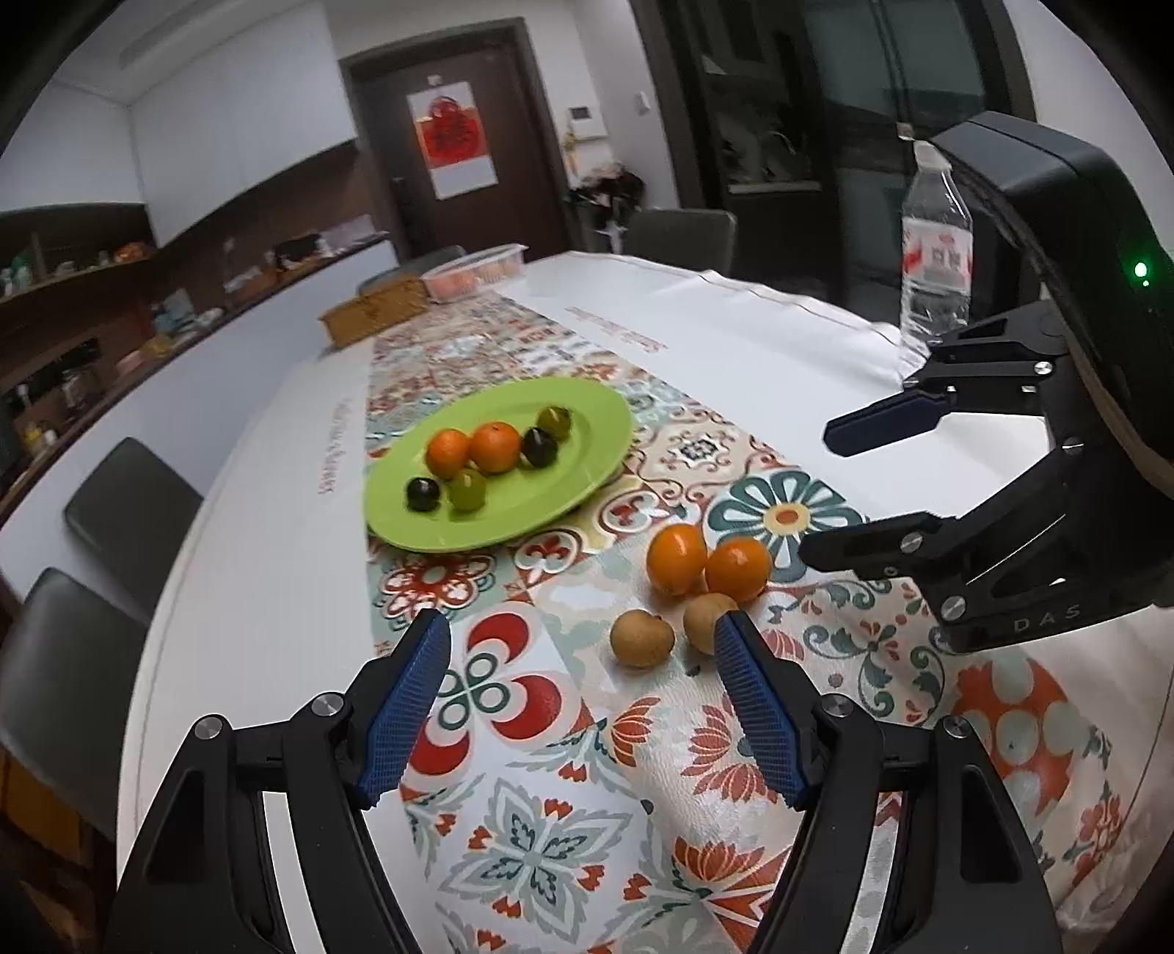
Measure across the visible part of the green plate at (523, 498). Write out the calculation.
Real size ≈ 21.2 cm
Edge pixels: (365, 516), (629, 413)
Apparent size = √((629 - 365)² + (516 - 413)²) = 283 px
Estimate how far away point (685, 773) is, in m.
0.153
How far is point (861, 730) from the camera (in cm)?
6.2
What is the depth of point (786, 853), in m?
0.115
